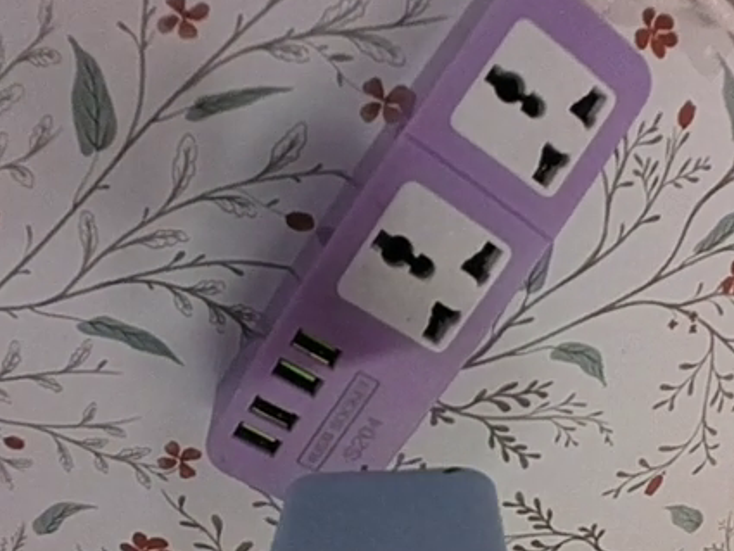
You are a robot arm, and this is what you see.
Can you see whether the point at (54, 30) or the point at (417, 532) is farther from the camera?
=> point at (54, 30)
